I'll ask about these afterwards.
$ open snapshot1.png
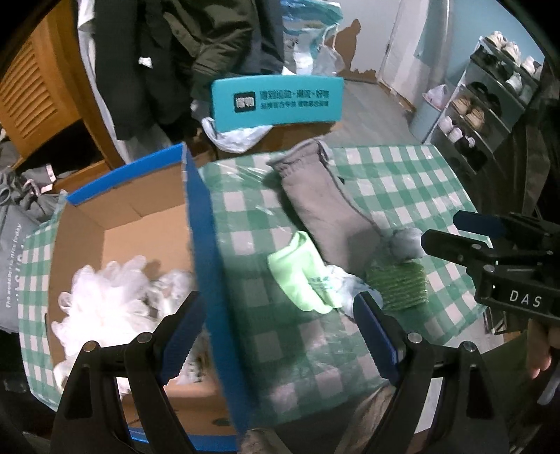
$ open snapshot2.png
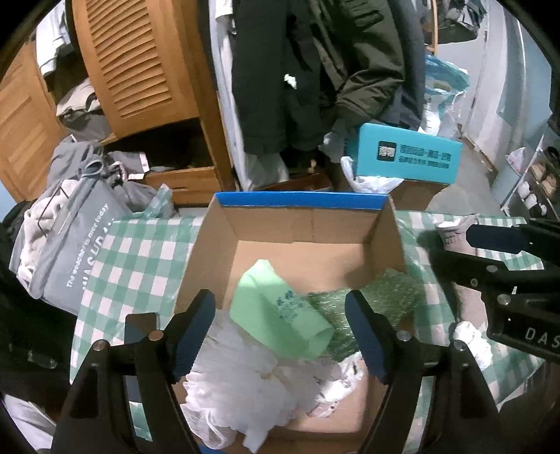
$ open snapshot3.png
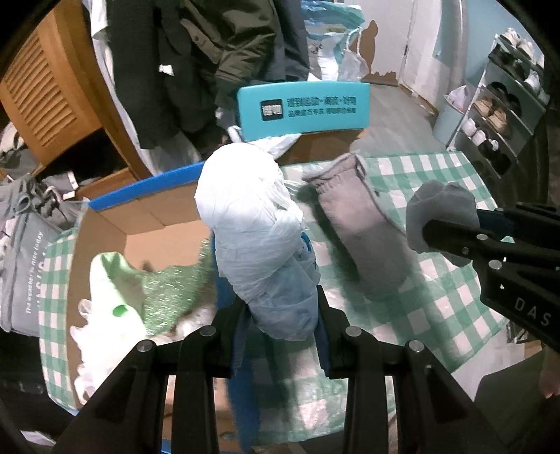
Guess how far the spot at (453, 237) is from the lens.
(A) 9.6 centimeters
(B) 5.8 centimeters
A
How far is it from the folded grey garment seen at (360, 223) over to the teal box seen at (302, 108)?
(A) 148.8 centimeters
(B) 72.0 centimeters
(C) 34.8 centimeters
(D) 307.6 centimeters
C
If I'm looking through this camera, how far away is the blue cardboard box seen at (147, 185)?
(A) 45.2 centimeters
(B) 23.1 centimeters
B
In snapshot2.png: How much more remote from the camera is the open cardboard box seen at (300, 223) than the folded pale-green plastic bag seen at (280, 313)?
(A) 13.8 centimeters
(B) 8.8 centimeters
A
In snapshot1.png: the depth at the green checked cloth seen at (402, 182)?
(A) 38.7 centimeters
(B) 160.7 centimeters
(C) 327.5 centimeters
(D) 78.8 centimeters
A
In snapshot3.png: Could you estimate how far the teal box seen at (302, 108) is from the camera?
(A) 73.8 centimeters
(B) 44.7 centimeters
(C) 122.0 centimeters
B
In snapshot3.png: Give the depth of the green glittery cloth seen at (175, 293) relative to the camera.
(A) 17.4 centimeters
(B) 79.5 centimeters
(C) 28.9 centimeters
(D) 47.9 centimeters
A
